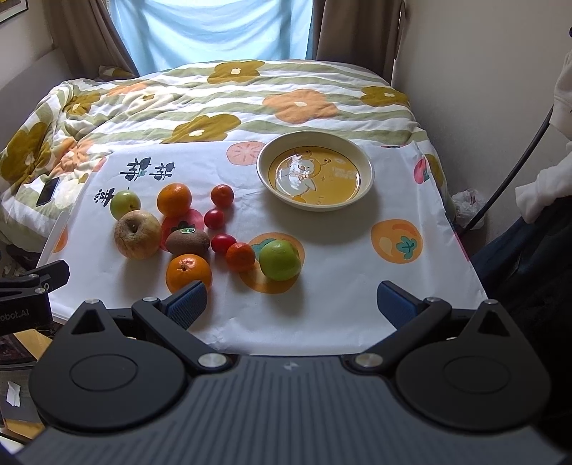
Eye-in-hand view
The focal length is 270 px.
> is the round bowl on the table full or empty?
empty
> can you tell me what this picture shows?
a black two-fingered gripper is over a white table with assorted round fruits and a bowl on it, with a bed and a curtained window behind.
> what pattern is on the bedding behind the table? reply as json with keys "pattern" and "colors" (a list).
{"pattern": "large flowers over wavy stripes", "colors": ["green", "white", "mustard yellow", "orange"]}
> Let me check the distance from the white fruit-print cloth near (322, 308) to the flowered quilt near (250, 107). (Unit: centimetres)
Estimated: 84.4 centimeters.
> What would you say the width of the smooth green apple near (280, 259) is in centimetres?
I'd say 5.1 centimeters.
